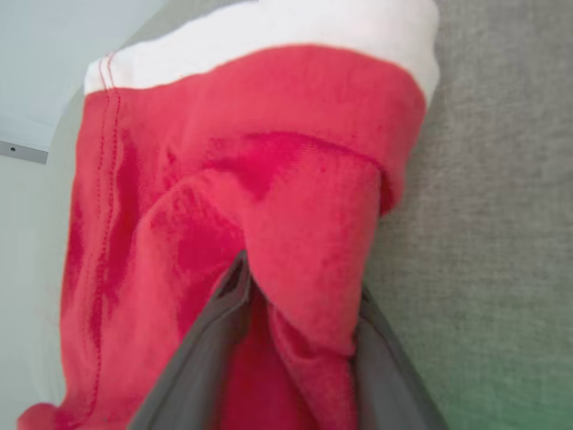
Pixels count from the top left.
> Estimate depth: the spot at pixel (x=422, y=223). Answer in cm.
In this image, the depth of the spot at pixel (x=422, y=223) is roughly 8.8cm.
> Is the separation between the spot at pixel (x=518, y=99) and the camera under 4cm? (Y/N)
N.
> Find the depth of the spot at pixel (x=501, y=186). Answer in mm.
The depth of the spot at pixel (x=501, y=186) is 77mm.
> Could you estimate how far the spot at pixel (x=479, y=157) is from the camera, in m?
The spot at pixel (x=479, y=157) lies at roughly 0.081m from the camera.
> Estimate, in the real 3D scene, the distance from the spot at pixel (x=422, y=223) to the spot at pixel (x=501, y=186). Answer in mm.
The distance of the spot at pixel (x=422, y=223) from the spot at pixel (x=501, y=186) is about 23mm.
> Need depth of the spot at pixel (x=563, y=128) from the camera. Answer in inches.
Measured from the camera, the spot at pixel (x=563, y=128) is 2.8in away.
